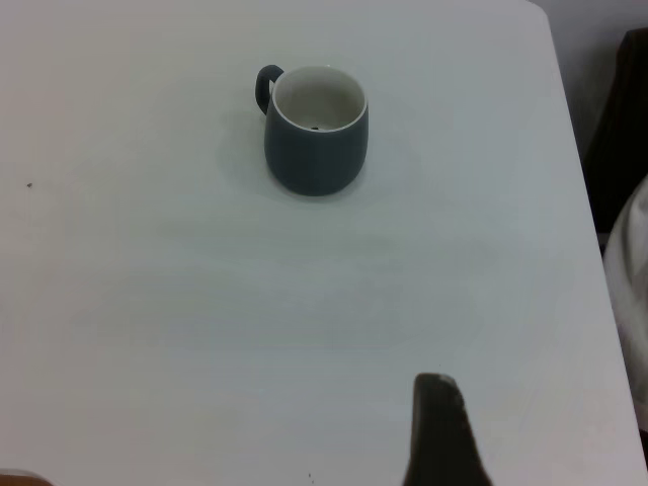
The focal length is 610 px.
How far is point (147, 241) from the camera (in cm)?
52.0
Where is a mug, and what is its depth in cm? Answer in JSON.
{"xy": [316, 110], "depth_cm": 56.0}
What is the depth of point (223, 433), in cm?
45.1
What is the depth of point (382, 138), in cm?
59.3
